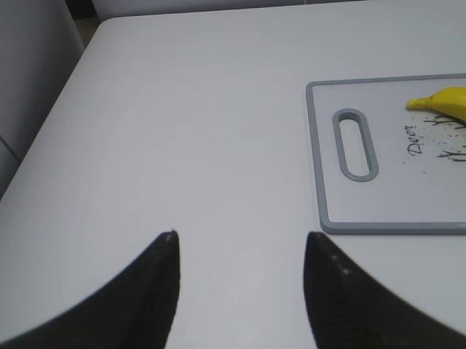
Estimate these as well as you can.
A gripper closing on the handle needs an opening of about 42 millimeters.
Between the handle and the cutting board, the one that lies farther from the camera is the handle.
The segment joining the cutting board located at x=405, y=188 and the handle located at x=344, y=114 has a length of 124 millimeters.
